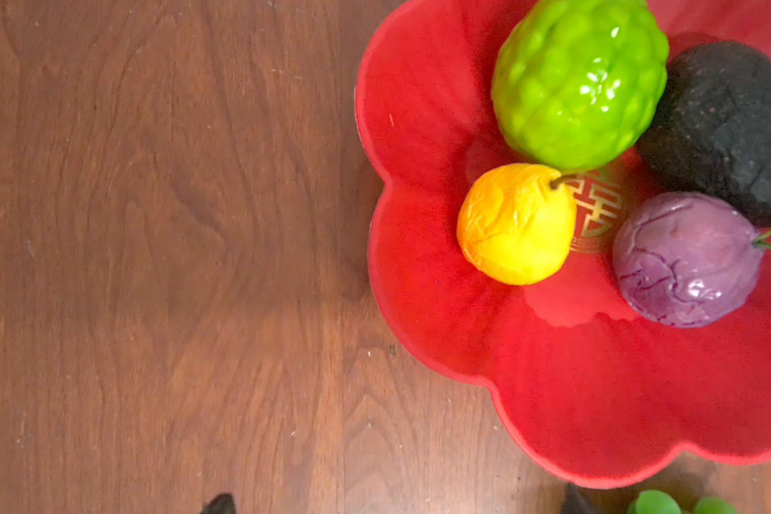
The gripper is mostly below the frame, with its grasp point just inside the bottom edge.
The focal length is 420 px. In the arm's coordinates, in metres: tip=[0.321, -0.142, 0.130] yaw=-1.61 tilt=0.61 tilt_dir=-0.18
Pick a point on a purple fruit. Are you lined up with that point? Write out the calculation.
Purple fruit: at (684, 259)
Going straight down, the gripper lands at: (374, 408)
Error right in the picture ≈ 0.132 m
Error up in the picture ≈ 0.063 m
Picture right, in the arm's axes = (cos(yaw), sin(yaw)) = (cos(-1.61), sin(-1.61)) = (-0.039, -0.999)
Picture up, in the arm's axes = (-sin(yaw), cos(yaw)) = (0.999, -0.039)
Move = error right * picture right + error up * picture up = 0.132 * (-0.039, -0.999) + 0.063 * (0.999, -0.039) = (0.058, -0.134) m
Target = tip + move = (0.321, -0.142) + (0.058, -0.134) = (0.379, -0.276) m
Distance to move = sqrt(0.058^2 + (-0.134)^2) = 0.146 m
Lined up (within 0.02 m)? 0.146 >= 0.02, so no
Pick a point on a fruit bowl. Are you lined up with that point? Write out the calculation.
Fruit bowl: at (654, 401)
Going straight down, the gripper lands at: (374, 408)
Error right in the picture ≈ 0.124 m
Error up in the picture ≈ 0.006 m
Picture right, in the arm's axes = (cos(yaw), sin(yaw)) = (cos(-1.61), sin(-1.61)) = (-0.039, -0.999)
Picture up, in the arm's axes = (-sin(yaw), cos(yaw)) = (0.999, -0.039)
Move = error right * picture right + error up * picture up = 0.124 * (-0.039, -0.999) + 0.006 * (0.999, -0.039) = (0.001, -0.124) m
Target = tip + move = (0.321, -0.142) + (0.001, -0.124) = (0.322, -0.266) m
Distance to move = sqrt(0.001^2 + (-0.124)^2) = 0.124 m
Lined up (within 0.02 m)? 0.124 >= 0.02, so no
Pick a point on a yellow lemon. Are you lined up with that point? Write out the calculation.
Yellow lemon: at (516, 225)
Going straight down, the gripper lands at: (374, 408)
Error right in the picture ≈ 0.058 m
Error up in the picture ≈ 0.076 m
Picture right, in the arm's axes = (cos(yaw), sin(yaw)) = (cos(-1.61), sin(-1.61)) = (-0.039, -0.999)
Picture up, in the arm's axes = (-sin(yaw), cos(yaw)) = (0.999, -0.039)
Move = error right * picture right + error up * picture up = 0.058 * (-0.039, -0.999) + 0.076 * (0.999, -0.039) = (0.074, -0.061) m
Target = tip + move = (0.321, -0.142) + (0.074, -0.061) = (0.395, -0.203) m
Distance to move = sqrt(0.074^2 + (-0.061)^2) = 0.096 m
Lined up (within 0.02 m)? 0.096 >= 0.02, so no
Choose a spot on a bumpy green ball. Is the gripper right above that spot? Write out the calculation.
Bumpy green ball: at (580, 75)
Going straight down, the gripper lands at: (374, 408)
Error right in the picture ≈ 0.083 m
Error up in the picture ≈ 0.134 m
Picture right, in the arm's axes = (cos(yaw), sin(yaw)) = (cos(-1.61), sin(-1.61)) = (-0.039, -0.999)
Picture up, in the arm's axes = (-sin(yaw), cos(yaw)) = (0.999, -0.039)
Move = error right * picture right + error up * picture up = 0.083 * (-0.039, -0.999) + 0.134 * (0.999, -0.039) = (0.131, -0.088) m
Target = tip + move = (0.321, -0.142) + (0.131, -0.088) = (0.452, -0.230) m
Distance to move = sqrt(0.131^2 + (-0.088)^2) = 0.158 m
Lined up (within 0.02 m)? 0.158 >= 0.02, so no
